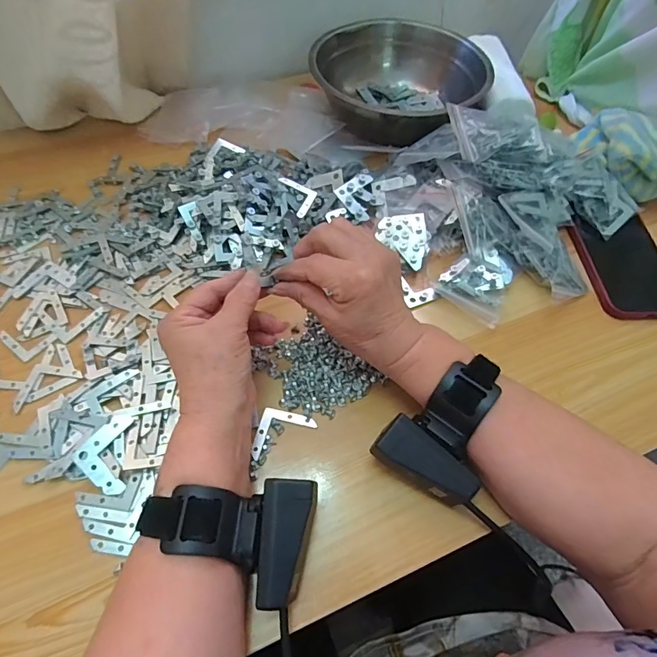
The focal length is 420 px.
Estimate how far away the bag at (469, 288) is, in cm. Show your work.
Endpoints: (438, 278), (499, 317)
Actual span ~ 6.6 cm
Span in the image = sqrt((499 - 438)**2 + (317 - 278)**2) = 72 px
Depth = focal length * actual span / span in the image = 420 * 6.6 / 72 = 38.5 cm
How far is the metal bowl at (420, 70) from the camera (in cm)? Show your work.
Endpoints: (309, 70), (494, 70)
Actual span ~ 22.7 cm
Span in the image = 494 - 309 = 185 px
Depth = focal length * actual span / span in the image = 420 * 22.7 / 185 = 51.5 cm
